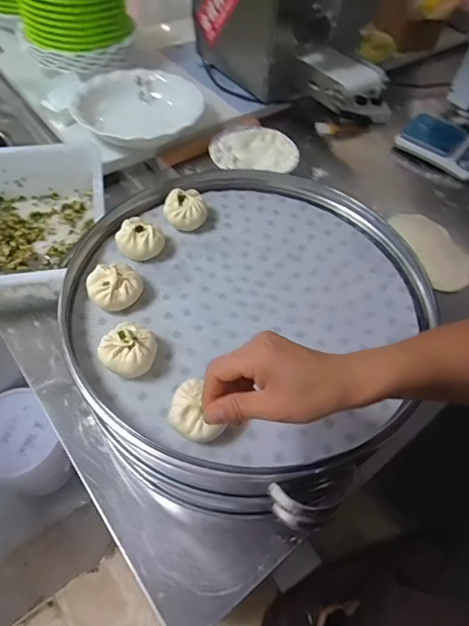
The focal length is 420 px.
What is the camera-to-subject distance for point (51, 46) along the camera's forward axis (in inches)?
40.67

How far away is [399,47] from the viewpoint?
124.0cm

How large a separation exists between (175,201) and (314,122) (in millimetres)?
685

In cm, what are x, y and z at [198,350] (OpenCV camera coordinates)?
(-4.6, 4.8, 53.7)

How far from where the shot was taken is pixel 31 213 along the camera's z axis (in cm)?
87.3

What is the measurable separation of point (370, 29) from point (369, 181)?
0.44 meters

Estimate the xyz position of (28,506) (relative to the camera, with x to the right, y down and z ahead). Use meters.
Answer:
(-0.596, 0.560, 1.222)

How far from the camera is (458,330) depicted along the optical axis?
366 millimetres

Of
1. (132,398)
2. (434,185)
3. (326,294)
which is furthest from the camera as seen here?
(434,185)

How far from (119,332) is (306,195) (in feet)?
1.32

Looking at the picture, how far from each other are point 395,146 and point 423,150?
7.3 cm

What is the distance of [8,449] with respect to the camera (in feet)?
3.67

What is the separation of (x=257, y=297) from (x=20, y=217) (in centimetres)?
57.7

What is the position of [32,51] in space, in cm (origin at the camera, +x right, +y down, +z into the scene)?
(-49.8, -64.5, 104.3)

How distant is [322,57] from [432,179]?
0.40m

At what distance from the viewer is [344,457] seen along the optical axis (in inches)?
17.37

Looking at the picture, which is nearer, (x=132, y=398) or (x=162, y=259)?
(x=132, y=398)

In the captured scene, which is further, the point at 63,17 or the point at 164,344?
the point at 63,17

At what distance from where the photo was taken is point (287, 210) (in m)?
0.70

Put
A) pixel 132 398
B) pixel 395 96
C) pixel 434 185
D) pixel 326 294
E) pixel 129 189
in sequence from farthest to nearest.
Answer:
pixel 395 96
pixel 434 185
pixel 129 189
pixel 326 294
pixel 132 398

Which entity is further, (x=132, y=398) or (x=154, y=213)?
(x=154, y=213)

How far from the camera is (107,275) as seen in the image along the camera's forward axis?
54.6cm

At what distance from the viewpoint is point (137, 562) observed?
0.54 m
